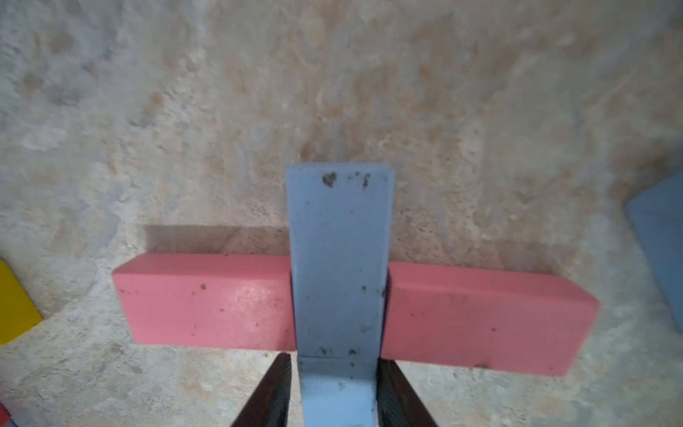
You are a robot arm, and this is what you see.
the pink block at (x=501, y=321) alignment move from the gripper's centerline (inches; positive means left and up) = [-2.0, 1.2]
